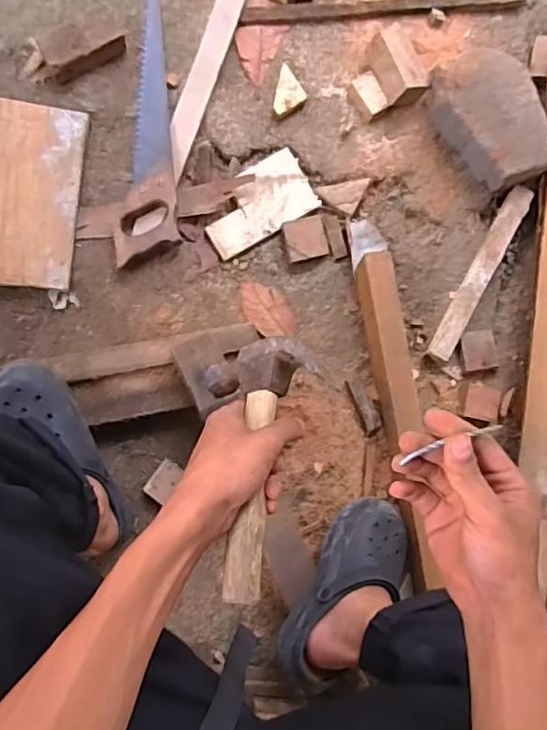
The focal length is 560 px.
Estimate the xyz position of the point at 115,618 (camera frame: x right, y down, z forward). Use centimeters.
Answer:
(-10.4, 16.6, 34.7)

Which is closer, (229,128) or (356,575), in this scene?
(356,575)

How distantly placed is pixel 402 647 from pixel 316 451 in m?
0.318

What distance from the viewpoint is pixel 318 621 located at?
666 millimetres

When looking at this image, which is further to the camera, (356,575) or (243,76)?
(243,76)

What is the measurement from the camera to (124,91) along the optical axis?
0.895 metres

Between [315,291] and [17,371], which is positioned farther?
[315,291]

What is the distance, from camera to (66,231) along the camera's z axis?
839mm

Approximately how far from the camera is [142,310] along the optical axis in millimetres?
855

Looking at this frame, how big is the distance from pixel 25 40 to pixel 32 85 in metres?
0.059

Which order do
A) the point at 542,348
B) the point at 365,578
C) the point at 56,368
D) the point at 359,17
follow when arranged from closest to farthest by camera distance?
the point at 365,578 → the point at 56,368 → the point at 542,348 → the point at 359,17

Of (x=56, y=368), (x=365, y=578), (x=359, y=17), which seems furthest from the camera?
(x=359, y=17)

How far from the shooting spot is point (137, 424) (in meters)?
0.809

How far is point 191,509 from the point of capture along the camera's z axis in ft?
1.243

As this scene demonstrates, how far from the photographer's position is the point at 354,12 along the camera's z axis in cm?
96.2

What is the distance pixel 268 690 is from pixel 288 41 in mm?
957

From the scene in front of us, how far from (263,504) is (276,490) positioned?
0.048 ft

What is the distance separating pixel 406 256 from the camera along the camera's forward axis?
909 mm

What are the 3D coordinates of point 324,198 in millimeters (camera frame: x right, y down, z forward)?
(77, -250, 915)

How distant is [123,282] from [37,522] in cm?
48.8

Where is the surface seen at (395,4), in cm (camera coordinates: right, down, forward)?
(19.0, -55.7, 97.5)

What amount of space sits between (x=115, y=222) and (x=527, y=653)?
2.440ft

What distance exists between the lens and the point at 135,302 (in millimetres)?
852
